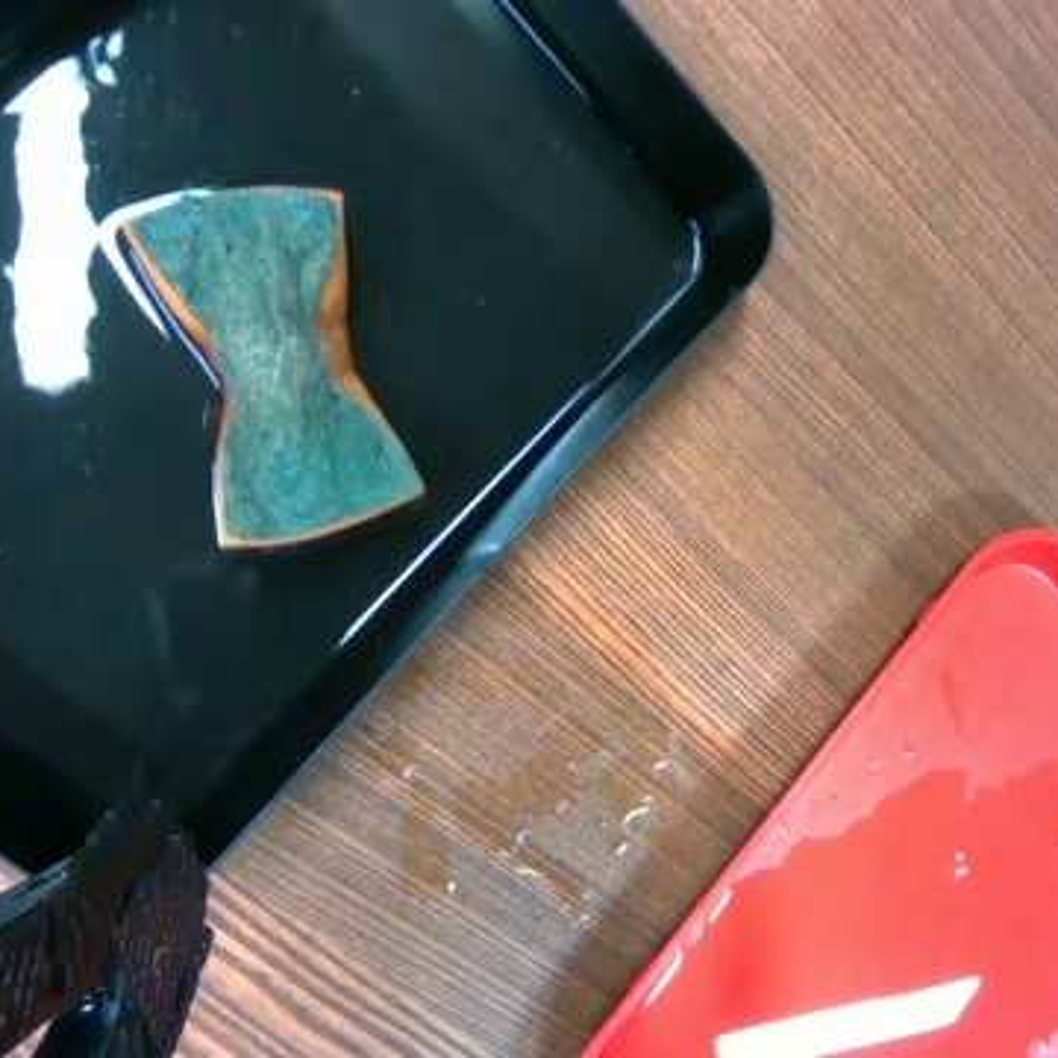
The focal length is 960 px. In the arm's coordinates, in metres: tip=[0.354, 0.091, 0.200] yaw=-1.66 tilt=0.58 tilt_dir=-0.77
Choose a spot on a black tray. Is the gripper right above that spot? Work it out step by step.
Black tray: pixel (4, 618)
Going straight down, the gripper lands at: (418, 642)
Gap right in the picture ≈ -0.105 m
Gap up in the picture ≈ 0.009 m
Picture right, in the arm's axes = (cos(yaw), sin(yaw)) = (cos(-1.66), sin(-1.66)) = (-0.089, -0.996)
Picture up, in the arm's axes = (-sin(yaw), cos(yaw)) = (0.996, -0.089)
Move = gap right × picture right + gap up × picture up = -0.105 × (-0.089, -0.996) + 0.009 × (0.996, -0.089) = (0.018, 0.104) m
Target = tip + move = (0.354, 0.091) + (0.018, 0.104) = (0.372, 0.195) m
Distance to move = √(0.018² + 0.104²) = 0.106 m
Lined up (within 0.02 m)? 0.106 ≥ 0.02, so no
